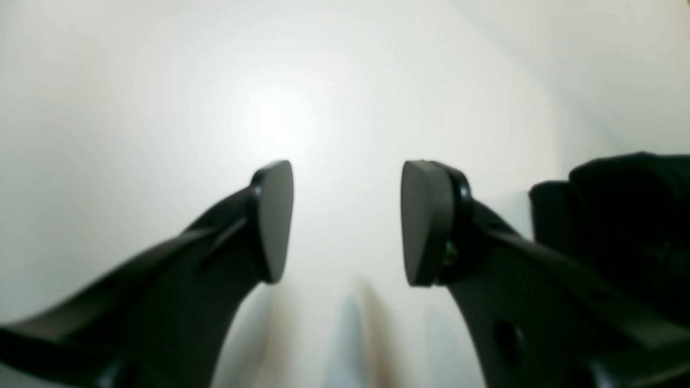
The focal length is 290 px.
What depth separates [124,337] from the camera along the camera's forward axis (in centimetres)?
4.7

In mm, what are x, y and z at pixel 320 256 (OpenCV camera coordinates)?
(-18, 36, 177)

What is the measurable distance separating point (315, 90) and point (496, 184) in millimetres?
150

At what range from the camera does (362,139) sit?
0.205 m

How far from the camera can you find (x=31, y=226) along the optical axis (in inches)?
5.99

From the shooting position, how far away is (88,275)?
0.150m

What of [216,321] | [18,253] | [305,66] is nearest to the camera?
[216,321]

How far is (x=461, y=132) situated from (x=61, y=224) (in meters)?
0.258

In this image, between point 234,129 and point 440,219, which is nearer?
point 440,219

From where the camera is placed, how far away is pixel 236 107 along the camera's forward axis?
0.193 meters

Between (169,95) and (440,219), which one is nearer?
(440,219)

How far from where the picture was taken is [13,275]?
14.5 cm

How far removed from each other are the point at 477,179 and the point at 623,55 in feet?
0.784

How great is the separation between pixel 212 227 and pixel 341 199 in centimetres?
12.0

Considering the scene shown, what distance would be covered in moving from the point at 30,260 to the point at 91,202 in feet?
0.127

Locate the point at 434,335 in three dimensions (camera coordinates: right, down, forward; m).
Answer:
(0.051, 0.084, 0.177)

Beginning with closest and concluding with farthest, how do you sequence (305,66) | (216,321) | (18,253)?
(216,321) → (18,253) → (305,66)

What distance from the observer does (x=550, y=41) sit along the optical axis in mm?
274

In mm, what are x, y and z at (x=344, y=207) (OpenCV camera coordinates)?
(-4, 7, 189)

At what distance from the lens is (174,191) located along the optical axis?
0.560 feet

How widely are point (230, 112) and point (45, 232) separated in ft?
0.389

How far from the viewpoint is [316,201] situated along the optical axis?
18.6 cm

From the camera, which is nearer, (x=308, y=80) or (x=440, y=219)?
(x=440, y=219)
